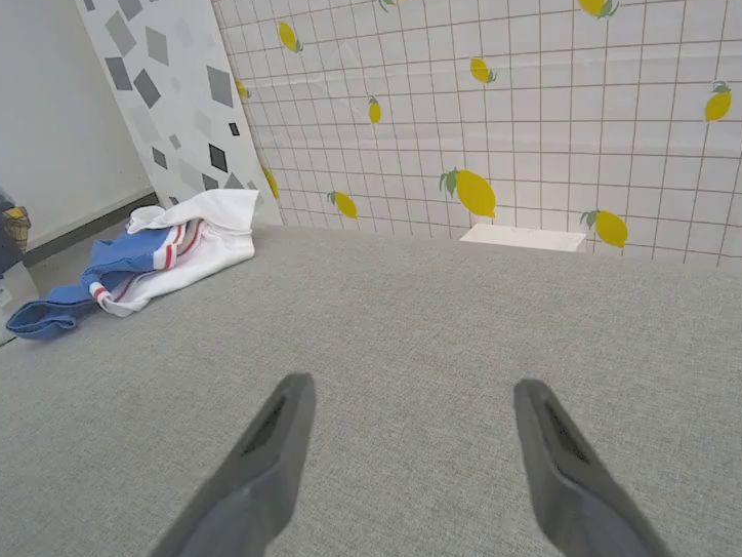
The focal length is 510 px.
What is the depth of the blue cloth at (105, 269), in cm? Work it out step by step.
Actual size ≈ 15.9 cm
Endpoints: (14, 333), (165, 228)
Size in pixels = √((165 - 14)² + (333 - 228)²) = 184 px
Depth = focal length · actual size / size in pixels = 510 · 15.9 / 184 = 44.1 cm
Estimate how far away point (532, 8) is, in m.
0.747
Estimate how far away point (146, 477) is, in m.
0.276
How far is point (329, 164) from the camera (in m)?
1.142
